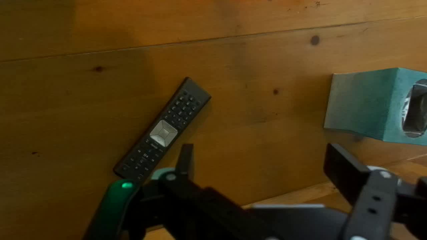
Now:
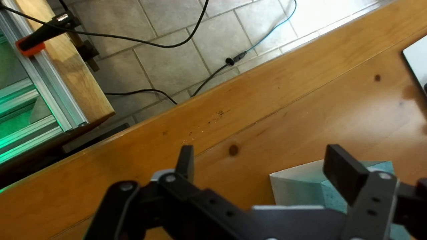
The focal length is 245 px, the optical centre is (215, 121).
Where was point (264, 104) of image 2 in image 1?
[353, 12]
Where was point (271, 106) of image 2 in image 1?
[358, 17]
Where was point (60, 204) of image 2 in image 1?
[177, 21]
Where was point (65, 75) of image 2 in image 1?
out of view
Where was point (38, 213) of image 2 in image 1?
[159, 21]
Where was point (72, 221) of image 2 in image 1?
[181, 39]
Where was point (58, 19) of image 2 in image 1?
out of view
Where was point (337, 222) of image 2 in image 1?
on the gripper
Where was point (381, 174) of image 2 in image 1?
on the gripper
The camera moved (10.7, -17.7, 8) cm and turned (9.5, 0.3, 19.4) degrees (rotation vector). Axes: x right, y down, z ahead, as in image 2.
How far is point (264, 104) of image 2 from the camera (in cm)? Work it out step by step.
Match in image 1: (353, 12)
Lens distortion: small
Without the rotation = (353, 12) rotated by (-9.5, -0.3, -19.4) degrees = (308, 22)
Shift in y = 22 - 104 = -82 px
Pixels from centre = 22 - 121 = -99 px
Depth = (focal length · move down - pixels from centre · move ahead) / shift = (245 · (-17.7) - (-99) · 8) / (-82) = (-4336.5 - (-792)) / (-82) = -3544.5 / (-82) = 43.2 cm
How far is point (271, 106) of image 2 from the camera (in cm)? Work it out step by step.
Match in image 1: (358, 17)
Lens distortion: small
Without the rotation = (358, 17) rotated by (-9.5, -0.3, -19.4) degrees = (314, 24)
Shift in y = 24 - 106 = -82 px
Pixels from centre = 24 - 121 = -97 px
Depth = (focal length · move down - pixels from centre · move ahead) / shift = (245 · (-17.7) - (-97) · 8) / (-82) = (-4336.5 - (-776)) / (-82) = -3560.5 / (-82) = 43.4 cm
